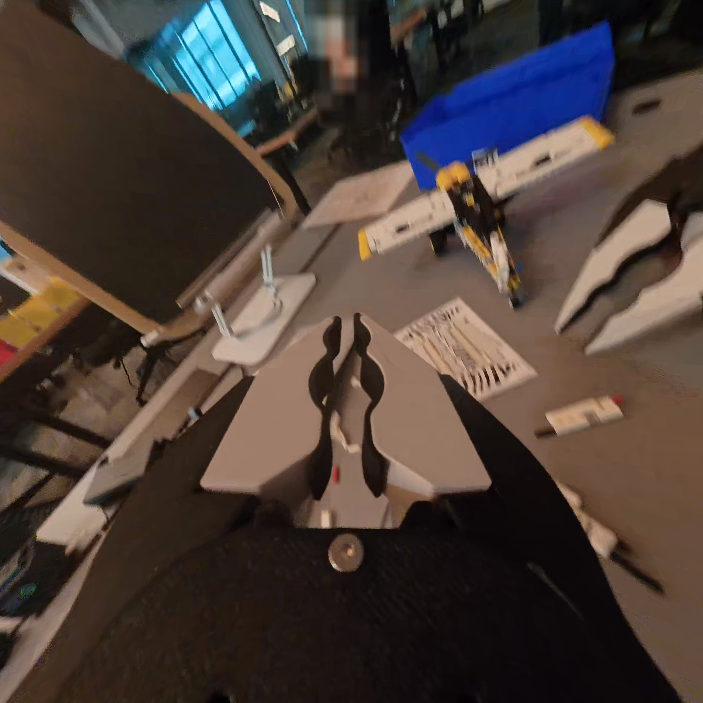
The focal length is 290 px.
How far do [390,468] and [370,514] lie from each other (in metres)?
0.239

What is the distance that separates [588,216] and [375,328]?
1.381 feet

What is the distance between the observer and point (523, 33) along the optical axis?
3221 mm

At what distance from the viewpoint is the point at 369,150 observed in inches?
107.67

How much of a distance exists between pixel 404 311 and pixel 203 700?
41.1 centimetres

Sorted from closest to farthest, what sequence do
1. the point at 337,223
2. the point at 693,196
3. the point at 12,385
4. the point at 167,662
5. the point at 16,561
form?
the point at 167,662
the point at 693,196
the point at 16,561
the point at 337,223
the point at 12,385

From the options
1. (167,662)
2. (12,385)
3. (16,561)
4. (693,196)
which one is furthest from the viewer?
(12,385)

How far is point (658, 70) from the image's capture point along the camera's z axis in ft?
4.506

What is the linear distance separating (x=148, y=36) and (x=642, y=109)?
7.538 metres

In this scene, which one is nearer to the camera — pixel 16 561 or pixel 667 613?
pixel 667 613

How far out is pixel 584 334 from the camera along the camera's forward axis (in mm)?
288

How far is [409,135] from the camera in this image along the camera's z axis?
0.570 meters

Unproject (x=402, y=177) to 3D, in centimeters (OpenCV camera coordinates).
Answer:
(12.4, -42.0, 71.2)

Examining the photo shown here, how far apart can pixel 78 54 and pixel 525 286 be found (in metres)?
0.680

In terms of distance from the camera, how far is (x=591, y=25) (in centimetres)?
134.6

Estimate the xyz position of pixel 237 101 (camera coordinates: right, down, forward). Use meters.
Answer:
(-1.791, -3.918, 4.631)

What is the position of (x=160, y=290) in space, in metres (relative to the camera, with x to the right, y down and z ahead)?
(-0.250, -0.080, 0.386)

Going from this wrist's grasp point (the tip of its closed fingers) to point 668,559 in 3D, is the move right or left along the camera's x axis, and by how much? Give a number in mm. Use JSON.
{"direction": "right", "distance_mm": 194}

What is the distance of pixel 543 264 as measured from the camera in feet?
1.188

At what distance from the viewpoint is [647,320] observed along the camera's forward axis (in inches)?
7.71

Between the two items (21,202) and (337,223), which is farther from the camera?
(337,223)

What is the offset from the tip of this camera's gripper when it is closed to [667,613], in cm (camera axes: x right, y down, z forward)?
(18.0, 16.4, 1.6)

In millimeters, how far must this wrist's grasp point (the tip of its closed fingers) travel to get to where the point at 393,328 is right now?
267

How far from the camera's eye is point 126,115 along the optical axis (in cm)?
40.5

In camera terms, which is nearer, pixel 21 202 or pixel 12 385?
pixel 21 202

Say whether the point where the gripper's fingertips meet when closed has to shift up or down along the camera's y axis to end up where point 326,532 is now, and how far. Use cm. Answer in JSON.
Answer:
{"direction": "down", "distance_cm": 4.7}

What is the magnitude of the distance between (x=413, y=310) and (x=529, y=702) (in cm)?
39.8
